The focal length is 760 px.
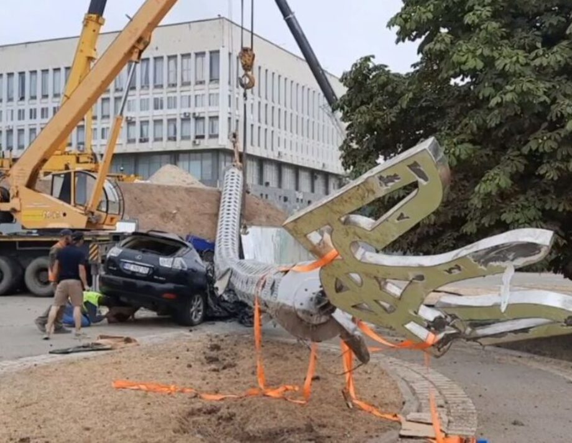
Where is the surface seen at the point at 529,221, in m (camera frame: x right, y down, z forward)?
(3.09, 0.00, 9.66)

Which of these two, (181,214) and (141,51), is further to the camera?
(181,214)

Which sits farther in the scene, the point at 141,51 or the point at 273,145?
the point at 273,145

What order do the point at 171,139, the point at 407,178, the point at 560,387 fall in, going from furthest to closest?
the point at 171,139 → the point at 560,387 → the point at 407,178

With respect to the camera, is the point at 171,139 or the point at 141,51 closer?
the point at 141,51

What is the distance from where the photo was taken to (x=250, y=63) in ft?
46.0

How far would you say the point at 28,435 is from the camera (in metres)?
6.03

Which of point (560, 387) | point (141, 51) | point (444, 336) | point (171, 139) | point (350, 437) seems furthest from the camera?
point (171, 139)

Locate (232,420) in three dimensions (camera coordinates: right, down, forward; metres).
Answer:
(-0.46, 1.72, 6.58)

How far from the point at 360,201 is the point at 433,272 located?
57cm

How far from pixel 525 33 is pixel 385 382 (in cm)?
514

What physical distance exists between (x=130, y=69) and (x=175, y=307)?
9.45 metres

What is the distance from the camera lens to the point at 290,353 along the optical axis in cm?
1047

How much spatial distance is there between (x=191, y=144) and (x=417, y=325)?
176 feet

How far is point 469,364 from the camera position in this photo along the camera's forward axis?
10.3 m

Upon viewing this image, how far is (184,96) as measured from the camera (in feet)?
190

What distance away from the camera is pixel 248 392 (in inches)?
301

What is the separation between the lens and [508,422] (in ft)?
23.4

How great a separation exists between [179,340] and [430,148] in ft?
27.2

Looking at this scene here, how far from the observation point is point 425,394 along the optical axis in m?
8.13

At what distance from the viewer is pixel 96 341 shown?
427 inches

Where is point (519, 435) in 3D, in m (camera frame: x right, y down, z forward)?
(2.04, 1.88, 6.67)

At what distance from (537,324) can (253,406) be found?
322cm
